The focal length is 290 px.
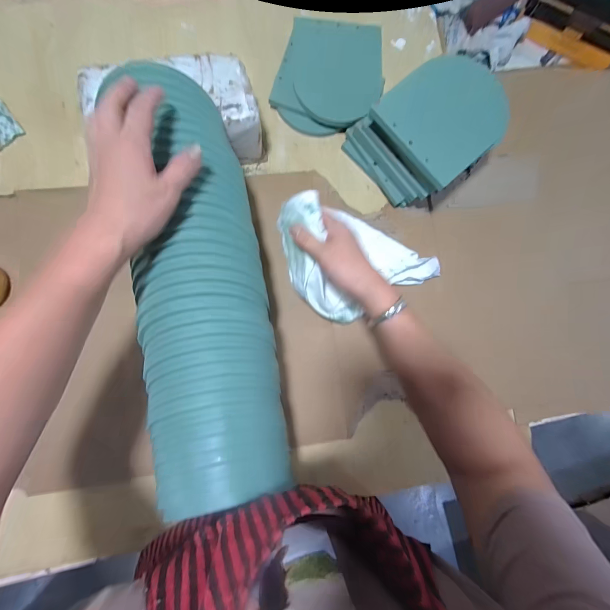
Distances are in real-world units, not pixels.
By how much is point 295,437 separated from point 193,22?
2.287 ft

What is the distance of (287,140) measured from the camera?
0.485m

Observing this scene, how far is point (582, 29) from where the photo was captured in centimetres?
52.6

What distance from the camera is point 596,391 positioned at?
71.7cm

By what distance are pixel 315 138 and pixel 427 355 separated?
1.307 ft

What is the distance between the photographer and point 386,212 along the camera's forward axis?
48.9 cm

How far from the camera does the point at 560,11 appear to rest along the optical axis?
52.1 cm

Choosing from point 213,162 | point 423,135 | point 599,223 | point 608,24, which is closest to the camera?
point 213,162

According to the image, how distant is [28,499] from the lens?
39.4 centimetres

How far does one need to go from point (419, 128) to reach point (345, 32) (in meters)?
0.244

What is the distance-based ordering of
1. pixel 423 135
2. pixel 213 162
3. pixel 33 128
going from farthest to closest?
pixel 33 128
pixel 423 135
pixel 213 162

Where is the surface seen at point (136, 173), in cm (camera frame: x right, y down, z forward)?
(-13.9, -10.9, 23.8)

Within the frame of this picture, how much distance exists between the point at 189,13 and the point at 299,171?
32.5 centimetres

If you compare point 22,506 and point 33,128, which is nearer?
point 22,506

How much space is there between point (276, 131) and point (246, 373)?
0.408m

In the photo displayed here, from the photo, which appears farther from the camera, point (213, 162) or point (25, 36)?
point (25, 36)

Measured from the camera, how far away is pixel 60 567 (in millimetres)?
401

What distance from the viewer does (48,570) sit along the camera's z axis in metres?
0.397

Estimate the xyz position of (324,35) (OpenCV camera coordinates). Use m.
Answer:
(0.031, -0.440, 0.472)

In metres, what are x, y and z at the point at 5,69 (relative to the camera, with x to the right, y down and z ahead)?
(-0.460, -0.362, 0.444)

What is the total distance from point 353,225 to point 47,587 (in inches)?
31.38

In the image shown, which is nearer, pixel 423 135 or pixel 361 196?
pixel 423 135

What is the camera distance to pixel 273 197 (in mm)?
472
